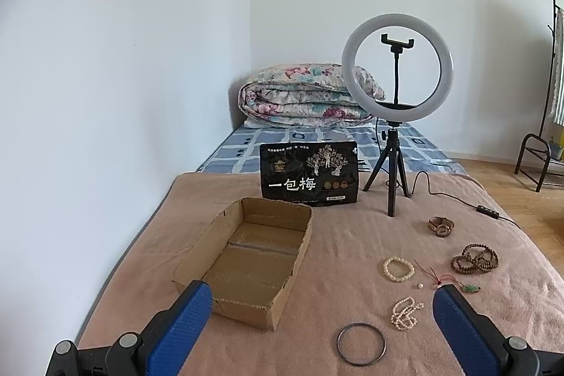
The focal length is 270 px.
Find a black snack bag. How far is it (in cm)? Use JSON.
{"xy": [314, 174], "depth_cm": 63.8}
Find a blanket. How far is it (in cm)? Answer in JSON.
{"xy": [297, 94], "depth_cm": 125.3}
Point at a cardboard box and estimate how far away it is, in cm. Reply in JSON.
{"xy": [249, 255], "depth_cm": 48.7}
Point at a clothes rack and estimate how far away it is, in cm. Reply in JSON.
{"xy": [540, 153], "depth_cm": 155.7}
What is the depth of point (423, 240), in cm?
54.5
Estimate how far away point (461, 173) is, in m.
0.90
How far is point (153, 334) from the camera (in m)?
0.07
